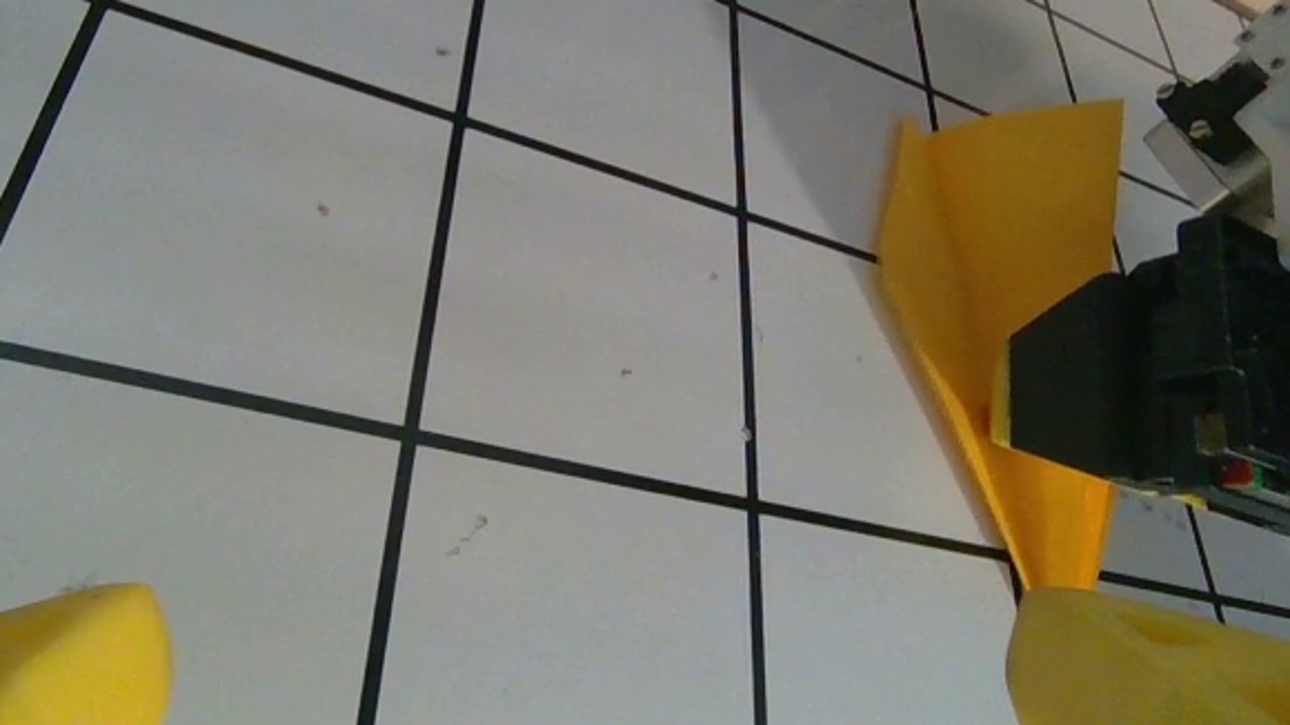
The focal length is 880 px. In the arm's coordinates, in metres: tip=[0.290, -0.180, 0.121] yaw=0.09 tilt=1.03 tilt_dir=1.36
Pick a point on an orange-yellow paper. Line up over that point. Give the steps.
Orange-yellow paper: pixel (1001, 207)
Where the gripper would land: (344, 709)
Offset right in the picture ~ 0.212 m
Offset up in the picture ~ 0.175 m
Picture right, in the arm's axes = (cos(yaw), sin(yaw)) = (cos(0.09), sin(0.09)) = (0.996, 0.090)
Picture up, in the arm's axes = (-sin(yaw), cos(yaw)) = (-0.090, 0.996)
Move = offset right * picture right + offset up * picture up = 0.212 * (0.996, 0.090) + 0.175 * (-0.090, 0.996) = (0.195, 0.193) m
Target = tip + move = (0.290, -0.180) + (0.195, 0.193) = (0.485, 0.013) m
Length of the move = sqrt(0.195**2 + 0.193**2) = 0.274 m
Lined up to begin with (within 0.02 m)? 0.274 >= 0.02, so no
